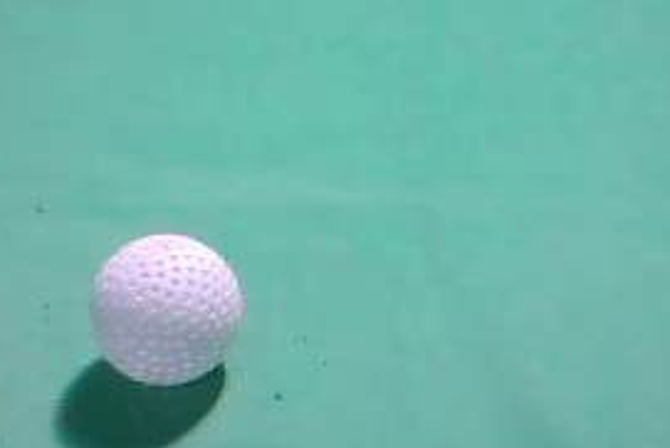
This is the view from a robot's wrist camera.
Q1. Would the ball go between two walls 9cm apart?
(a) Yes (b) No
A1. a

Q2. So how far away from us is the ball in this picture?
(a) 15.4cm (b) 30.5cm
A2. b

